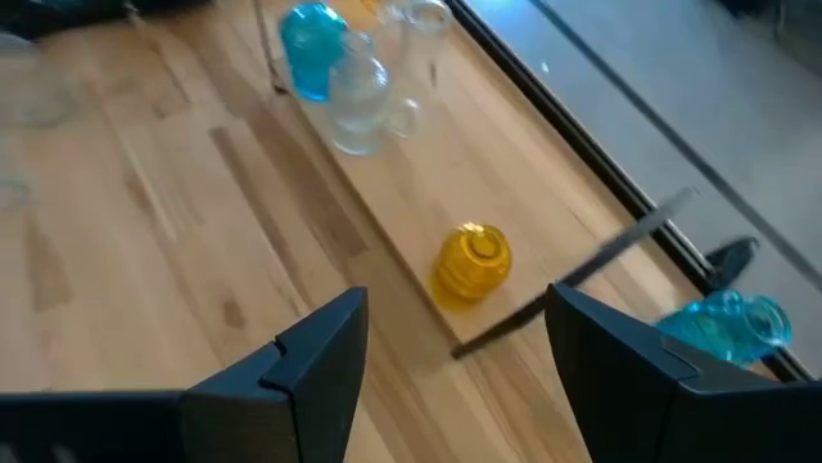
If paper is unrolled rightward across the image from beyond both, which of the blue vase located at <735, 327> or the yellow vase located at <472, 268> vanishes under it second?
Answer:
the blue vase
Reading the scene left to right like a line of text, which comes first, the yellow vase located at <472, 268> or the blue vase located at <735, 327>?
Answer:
the yellow vase
